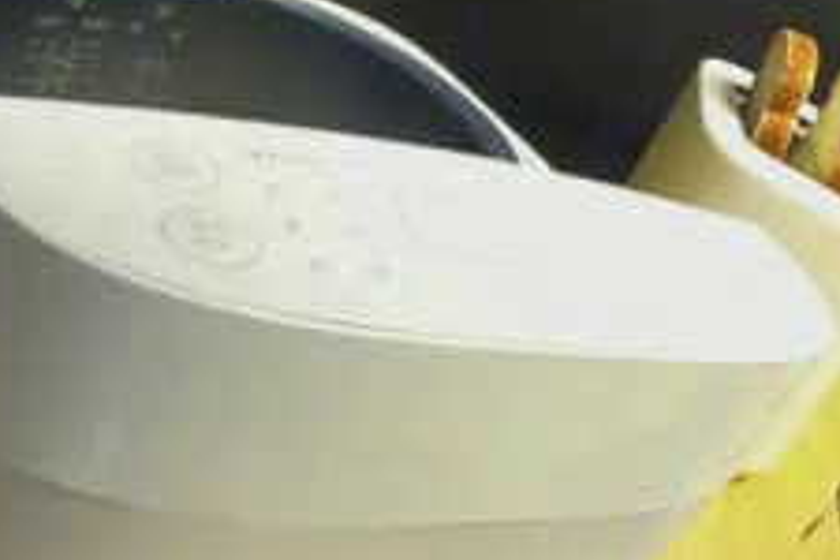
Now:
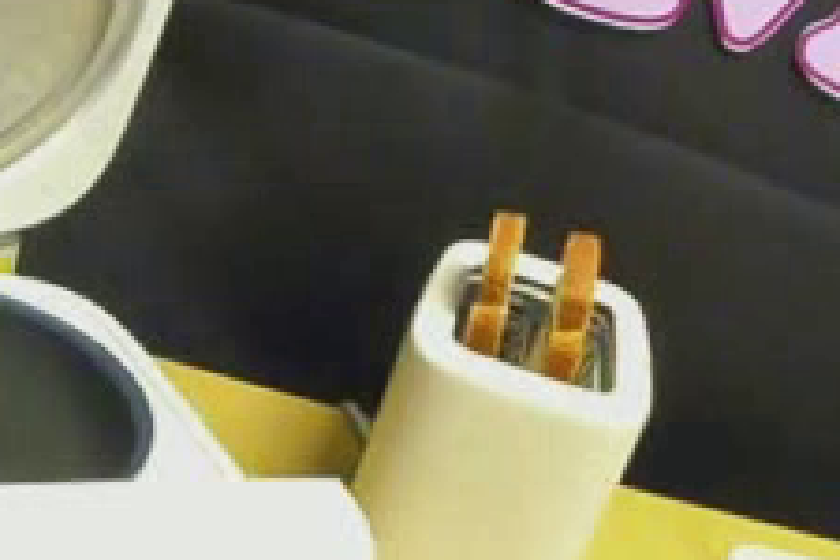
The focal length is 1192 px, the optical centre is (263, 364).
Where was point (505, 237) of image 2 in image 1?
[790, 52]
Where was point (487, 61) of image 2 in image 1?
out of view
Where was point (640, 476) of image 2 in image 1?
hidden
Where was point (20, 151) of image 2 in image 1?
out of view
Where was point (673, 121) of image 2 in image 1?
out of view
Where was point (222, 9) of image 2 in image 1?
out of view
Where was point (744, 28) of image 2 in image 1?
out of view
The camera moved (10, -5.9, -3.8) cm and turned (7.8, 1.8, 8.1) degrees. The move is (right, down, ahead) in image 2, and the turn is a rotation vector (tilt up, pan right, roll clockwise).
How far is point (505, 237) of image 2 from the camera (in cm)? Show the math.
Match in image 1: (790, 52)
Lens distortion: too large to triangulate
Depth ≈ 58.9 cm
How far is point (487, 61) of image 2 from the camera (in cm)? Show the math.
Match in image 1: out of view, so can't triangulate
Depth ≈ 78.8 cm
